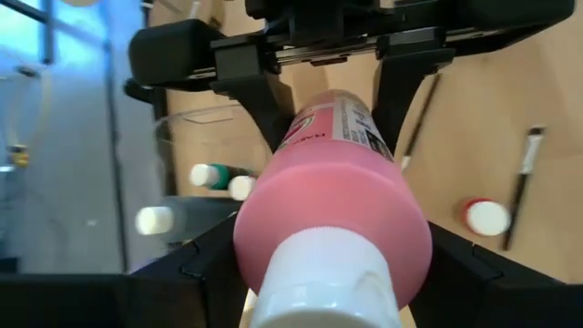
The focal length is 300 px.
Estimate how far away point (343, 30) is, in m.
0.138
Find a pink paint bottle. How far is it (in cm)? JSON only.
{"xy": [332, 237], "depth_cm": 6.1}
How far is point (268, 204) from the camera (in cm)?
6.9
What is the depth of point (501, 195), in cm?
31.2
